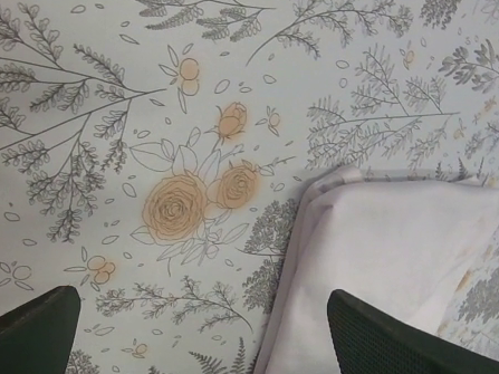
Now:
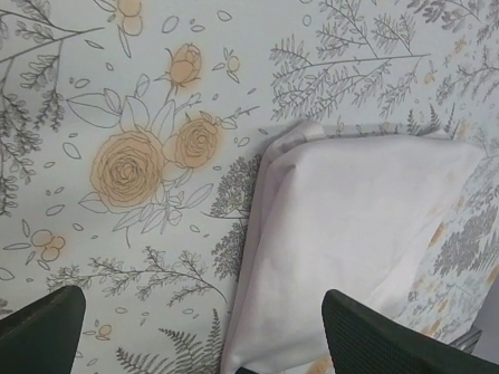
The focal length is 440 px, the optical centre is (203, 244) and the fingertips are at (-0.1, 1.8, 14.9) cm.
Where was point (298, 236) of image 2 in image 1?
[333, 269]
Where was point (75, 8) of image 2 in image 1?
[144, 73]
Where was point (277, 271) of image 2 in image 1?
[311, 300]
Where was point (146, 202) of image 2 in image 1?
[188, 237]
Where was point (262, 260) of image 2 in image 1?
[298, 288]
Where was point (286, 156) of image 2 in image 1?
[324, 196]
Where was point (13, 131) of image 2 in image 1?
[84, 172]
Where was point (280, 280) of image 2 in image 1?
[314, 308]
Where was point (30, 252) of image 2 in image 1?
[85, 275]
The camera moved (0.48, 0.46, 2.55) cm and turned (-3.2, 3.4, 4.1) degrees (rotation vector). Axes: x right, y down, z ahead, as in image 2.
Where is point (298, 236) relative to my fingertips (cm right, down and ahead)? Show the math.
Match in image 1: (333, 269)
Lens distortion: small
With the camera's turn undone = (333, 269) rotated by (3.2, -3.4, -4.1) degrees = (306, 236)
Parallax in x = 306 - 298 = 8 px, too small to triangulate
Estimated depth: about 28.9 cm
Right of the camera = (x - centre x) * depth / focal length = (298 - 203) * 28.9 / 440 = 6.2 cm
Down from the camera = (y - centre y) * depth / focal length = (236 - 244) * 28.9 / 440 = -0.5 cm
From the fingertips = (right, down, depth) - fingertips = (6.2, -0.5, 28.9) - (-0.1, 1.8, 14.9) = (6.3, -2.3, 14.0) cm
Between the fingers? no
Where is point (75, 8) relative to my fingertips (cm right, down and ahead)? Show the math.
Match in image 1: (144, 73)
Lens distortion: small
With the camera's turn undone = (144, 73) rotated by (3.2, -3.4, -4.1) degrees = (102, 48)
Parallax in y = 48 - 8 = 40 px
Pixels from centre = 48 - 244 = -196 px
Depth = (focal length * move down - pixels from centre * move ahead) / parallax = (440 * 0.46 - (-196) * 2.55) / 40 = (202.4 - (-499.8)) / 40 = 702.2 / 40 = 17.6 cm
Right of the camera: about -5.2 cm
Down from the camera: about -9.6 cm
From the fingertips = (right, down, depth) - fingertips = (-5.2, -9.6, 17.6) - (-0.1, 1.8, 14.9) = (-5.1, -11.4, 2.7) cm
Between the fingers? no
